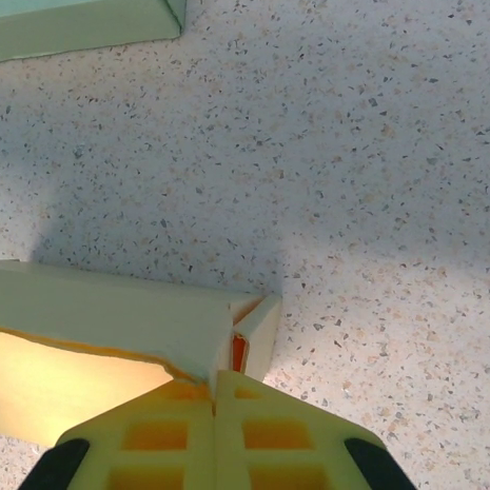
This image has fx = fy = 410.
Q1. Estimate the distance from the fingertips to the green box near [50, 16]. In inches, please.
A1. 8.6

